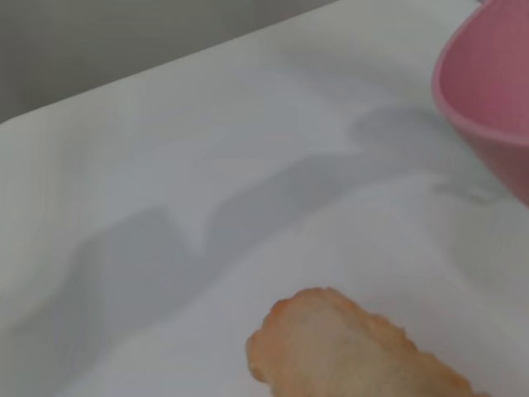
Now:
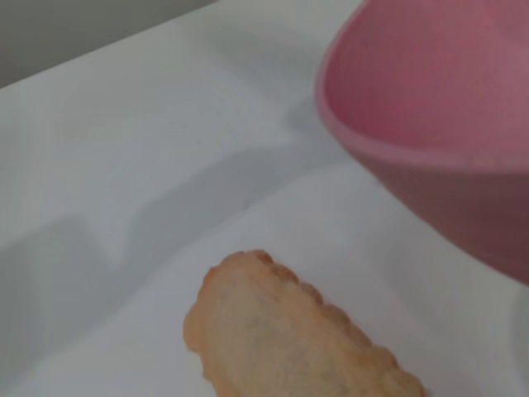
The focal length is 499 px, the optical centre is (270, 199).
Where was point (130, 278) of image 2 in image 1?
[193, 292]
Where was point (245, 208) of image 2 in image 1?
[302, 234]
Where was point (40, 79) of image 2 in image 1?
[115, 92]
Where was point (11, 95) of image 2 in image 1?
[88, 106]
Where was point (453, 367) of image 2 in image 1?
out of view
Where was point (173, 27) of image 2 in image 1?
[240, 49]
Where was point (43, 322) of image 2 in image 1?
[114, 326]
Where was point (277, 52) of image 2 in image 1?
[338, 80]
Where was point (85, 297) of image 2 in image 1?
[152, 306]
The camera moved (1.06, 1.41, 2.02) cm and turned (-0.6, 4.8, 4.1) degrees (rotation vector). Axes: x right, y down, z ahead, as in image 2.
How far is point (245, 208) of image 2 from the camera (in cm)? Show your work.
Match in image 1: (302, 234)
Lens distortion: small
Without the rotation = (302, 234) rotated by (0.6, -4.8, -4.1) degrees = (262, 228)
Disparity in y = 228 − 208 = 20 px
Pixels from centre = 228 − 199 = 29 px
Depth = (focal length × move down − pixels from centre × move ahead) / disparity = (499 × 1.41 − 29 × 2.02) / 20 = (703.59 − 58.58) / 20 = 645.01 / 20 = 32.3 cm
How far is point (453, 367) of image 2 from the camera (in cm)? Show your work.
Match in image 1: out of view, so can't triangulate
Depth ≈ 21.6 cm
